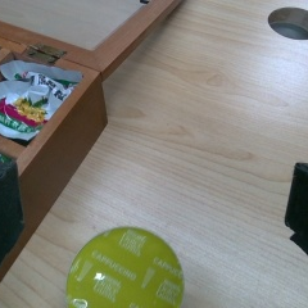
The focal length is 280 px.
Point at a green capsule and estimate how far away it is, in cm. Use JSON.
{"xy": [125, 270], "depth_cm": 12.7}
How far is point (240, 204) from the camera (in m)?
0.18
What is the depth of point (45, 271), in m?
0.16
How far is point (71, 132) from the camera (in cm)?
16.6
